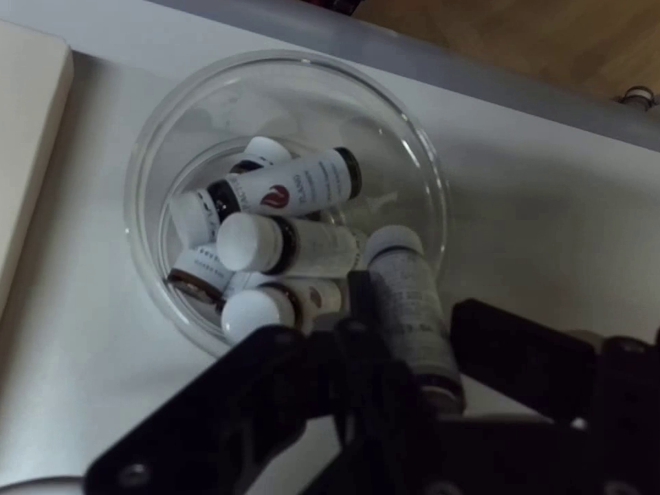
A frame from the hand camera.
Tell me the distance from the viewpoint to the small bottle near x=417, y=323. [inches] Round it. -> approx. 6 in
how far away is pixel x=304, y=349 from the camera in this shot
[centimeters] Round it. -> approx. 12 cm
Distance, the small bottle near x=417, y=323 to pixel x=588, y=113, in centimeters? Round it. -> approx. 25 cm
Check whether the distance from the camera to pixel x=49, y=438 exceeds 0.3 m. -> nope
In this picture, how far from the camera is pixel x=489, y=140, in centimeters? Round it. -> approx. 30 cm
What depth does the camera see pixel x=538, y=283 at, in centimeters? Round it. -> approx. 29 cm
